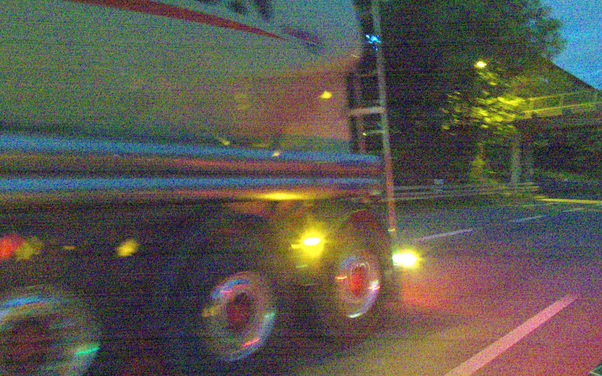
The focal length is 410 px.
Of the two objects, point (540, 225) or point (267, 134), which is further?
point (540, 225)

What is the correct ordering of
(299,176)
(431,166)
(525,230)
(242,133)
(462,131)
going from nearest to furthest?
(242,133) → (299,176) → (525,230) → (431,166) → (462,131)

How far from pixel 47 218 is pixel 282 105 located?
6.00ft

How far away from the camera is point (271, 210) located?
12.2 feet

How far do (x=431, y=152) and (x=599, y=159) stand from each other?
3562 centimetres

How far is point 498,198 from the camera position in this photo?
23.0 m

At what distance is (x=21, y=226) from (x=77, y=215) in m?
0.31

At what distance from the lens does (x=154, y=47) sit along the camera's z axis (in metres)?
2.35

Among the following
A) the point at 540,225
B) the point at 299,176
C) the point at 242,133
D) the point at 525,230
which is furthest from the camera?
the point at 540,225

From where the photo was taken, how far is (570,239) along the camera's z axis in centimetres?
984

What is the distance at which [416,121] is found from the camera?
22402mm

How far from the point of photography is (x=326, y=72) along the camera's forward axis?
3410 millimetres

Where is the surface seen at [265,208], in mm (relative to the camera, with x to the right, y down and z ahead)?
(-324, 175, 3689)

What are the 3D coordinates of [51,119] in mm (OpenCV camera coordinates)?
(-1336, -352, 2090)

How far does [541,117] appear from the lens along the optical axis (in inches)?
1152

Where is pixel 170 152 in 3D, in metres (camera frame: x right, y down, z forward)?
(-0.82, -0.22, 2.48)

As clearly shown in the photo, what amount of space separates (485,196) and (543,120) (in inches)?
413

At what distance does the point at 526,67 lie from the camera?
2566cm

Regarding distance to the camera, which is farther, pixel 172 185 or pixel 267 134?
pixel 267 134

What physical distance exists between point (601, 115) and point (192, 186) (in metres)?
32.1

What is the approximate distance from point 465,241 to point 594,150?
45872 millimetres

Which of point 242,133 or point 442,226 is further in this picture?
point 442,226

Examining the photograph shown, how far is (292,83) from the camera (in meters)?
3.19
